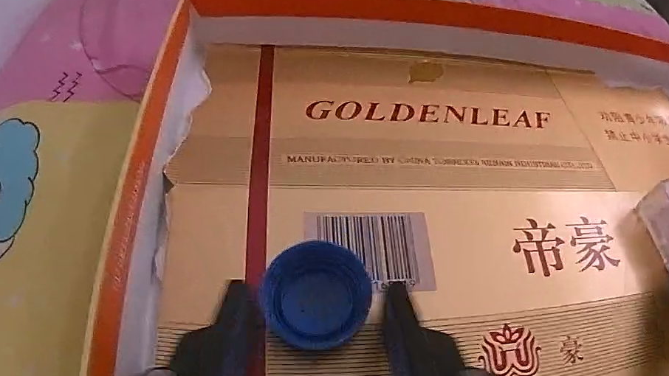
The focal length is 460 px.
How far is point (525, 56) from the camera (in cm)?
21.6
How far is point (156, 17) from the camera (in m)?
0.227
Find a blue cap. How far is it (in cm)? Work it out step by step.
Location: (314, 294)
Endpoints: (260, 295), (371, 295)
Size in the image = 371 - 260 = 111 px
Real size ≈ 3.1 cm
Distance from the camera = focal length * real size / size in the image = 460 * 3.1 / 111 = 12.8 cm
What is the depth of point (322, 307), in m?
0.126
